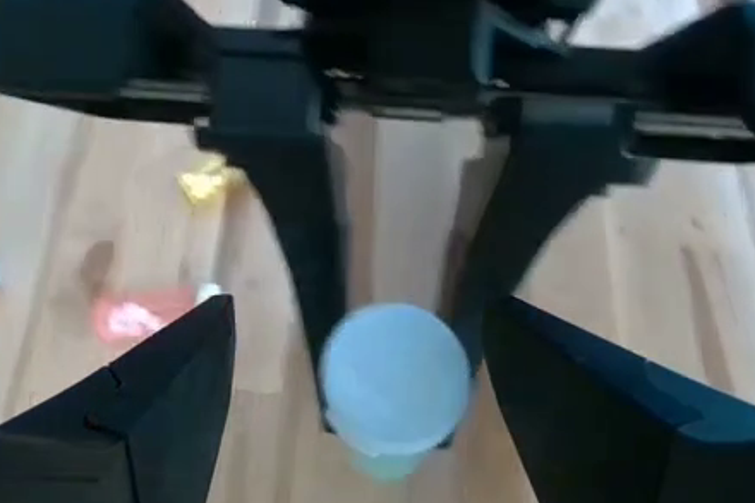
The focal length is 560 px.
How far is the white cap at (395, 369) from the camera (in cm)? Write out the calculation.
True size ~ 2.8 cm
Edges: (392, 303), (399, 454)
Apparent size = sqrt((399 - 392)**2 + (454 - 303)**2) = 151 px
Depth = focal length * true size / apparent size = 560 * 2.8 / 151 = 10.4 cm
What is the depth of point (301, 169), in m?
0.123
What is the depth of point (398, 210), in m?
0.322
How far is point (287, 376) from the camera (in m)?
0.285
